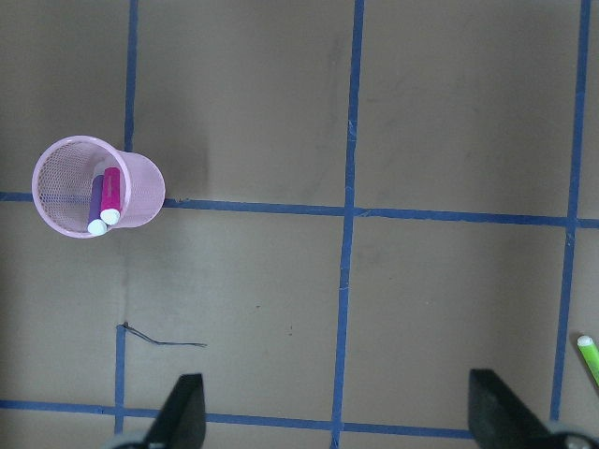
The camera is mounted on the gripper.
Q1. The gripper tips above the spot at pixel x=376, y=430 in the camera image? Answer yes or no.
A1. Yes.

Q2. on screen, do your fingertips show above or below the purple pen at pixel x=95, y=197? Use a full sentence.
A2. In the 2D image, the fingertips are below the purple pen at pixel x=95, y=197.

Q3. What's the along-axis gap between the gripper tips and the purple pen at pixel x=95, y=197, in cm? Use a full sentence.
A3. In the gripper's forward direction, the gap from the tips to the purple pen at pixel x=95, y=197 measures 24.2 cm.

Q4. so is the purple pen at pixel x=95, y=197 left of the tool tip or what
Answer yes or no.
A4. Yes

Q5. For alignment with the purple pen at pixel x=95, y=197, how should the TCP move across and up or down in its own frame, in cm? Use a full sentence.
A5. To center the purple pen at pixel x=95, y=197 on the tool axis, the gripper moves 20.1 cm to the left and 6.1 cm up.

